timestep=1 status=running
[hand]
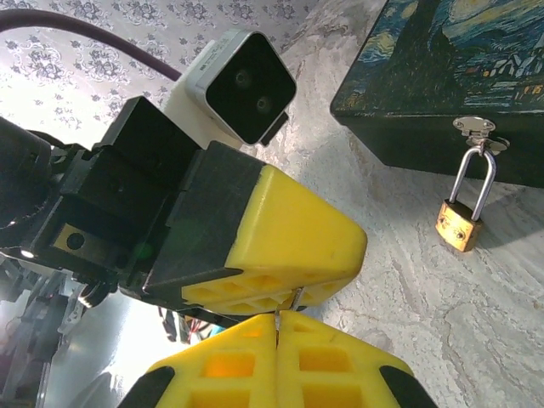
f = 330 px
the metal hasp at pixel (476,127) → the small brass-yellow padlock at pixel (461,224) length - 2.7 in
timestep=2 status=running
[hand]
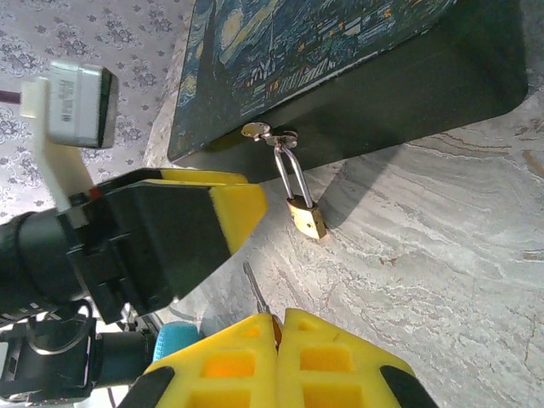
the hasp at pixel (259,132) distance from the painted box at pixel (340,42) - 2.9 in
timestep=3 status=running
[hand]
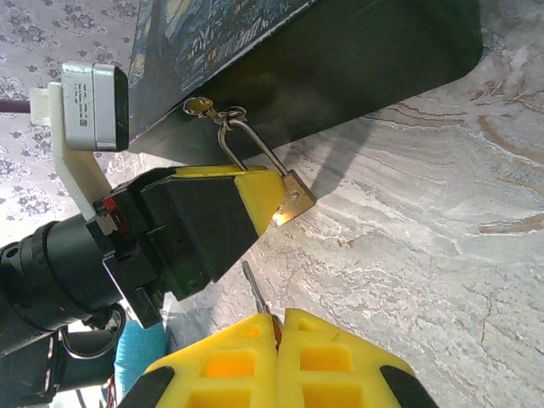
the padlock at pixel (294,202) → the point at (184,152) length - 4.3 in
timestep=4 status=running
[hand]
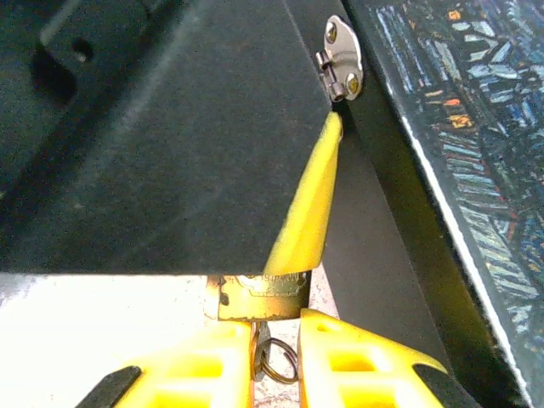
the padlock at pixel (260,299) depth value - 3.1 in
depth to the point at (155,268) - 1.7 in
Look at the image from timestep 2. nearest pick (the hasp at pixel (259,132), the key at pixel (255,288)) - the hasp
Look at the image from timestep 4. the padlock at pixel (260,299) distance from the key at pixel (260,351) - 0.7 in
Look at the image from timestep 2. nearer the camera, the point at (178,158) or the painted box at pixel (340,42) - the painted box at pixel (340,42)
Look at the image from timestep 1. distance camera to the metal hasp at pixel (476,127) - 7.3 in
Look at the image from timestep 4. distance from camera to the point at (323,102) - 2.5 in
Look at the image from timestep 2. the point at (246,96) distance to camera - 8.0 in
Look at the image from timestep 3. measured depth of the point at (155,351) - 12.0 in
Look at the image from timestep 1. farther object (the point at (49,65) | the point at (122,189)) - the point at (49,65)
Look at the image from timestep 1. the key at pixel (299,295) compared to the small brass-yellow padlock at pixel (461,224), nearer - the key
